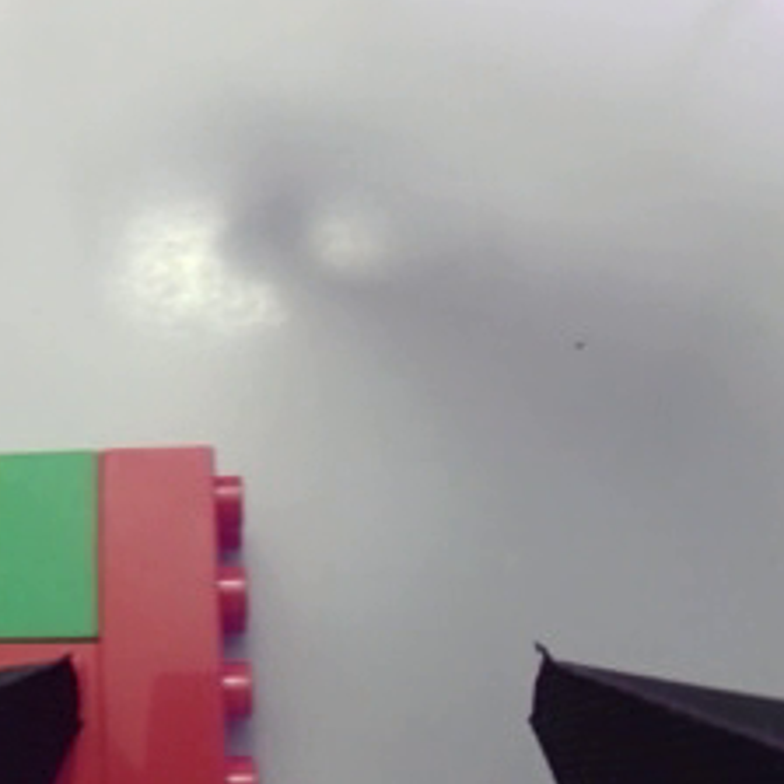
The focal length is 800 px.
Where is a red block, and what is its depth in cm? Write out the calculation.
Location: (169, 509)
Edge pixels: (103, 645), (222, 642)
Span in the image = sqrt((222 - 103)^2 + (645 - 642)^2) = 119 px
Real span ≈ 1.9 cm
Distance = focal length * real span / span in the image = 800 * 1.9 / 119 = 12.8 cm
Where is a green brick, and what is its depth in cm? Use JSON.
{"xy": [43, 481], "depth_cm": 12.7}
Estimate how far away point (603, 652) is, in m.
0.157
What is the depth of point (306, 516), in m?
0.160
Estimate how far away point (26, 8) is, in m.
0.203
